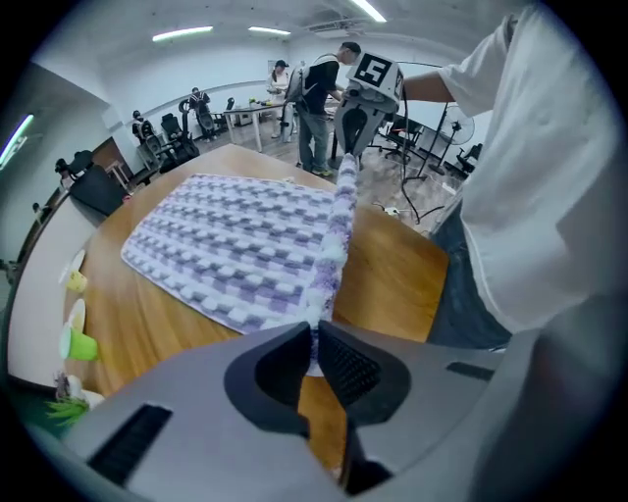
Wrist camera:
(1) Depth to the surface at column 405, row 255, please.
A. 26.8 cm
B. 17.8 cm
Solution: A
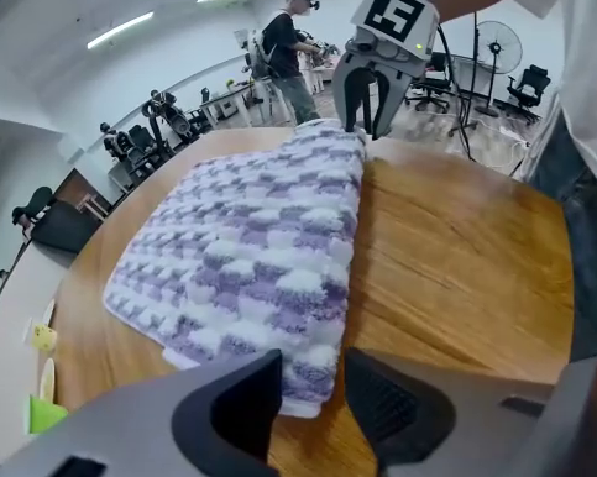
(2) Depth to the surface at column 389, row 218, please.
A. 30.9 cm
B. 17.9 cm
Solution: B
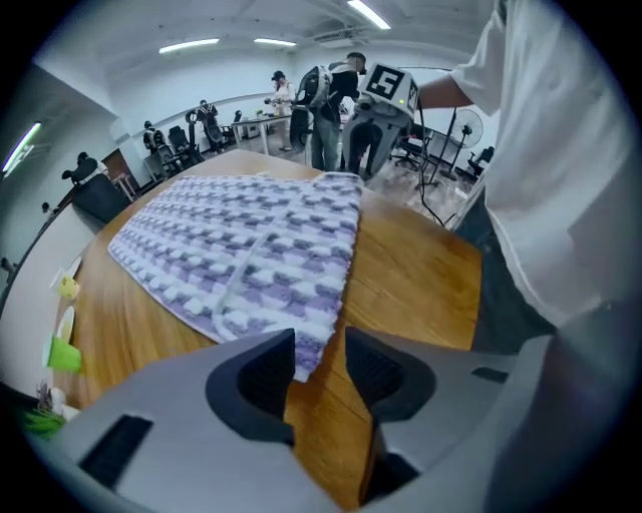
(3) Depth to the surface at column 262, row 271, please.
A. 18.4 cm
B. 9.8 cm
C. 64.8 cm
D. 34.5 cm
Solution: A
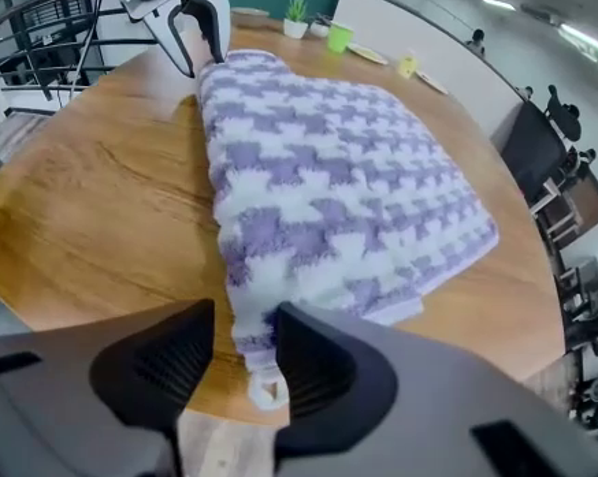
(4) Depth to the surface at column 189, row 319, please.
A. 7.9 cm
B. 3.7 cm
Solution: A
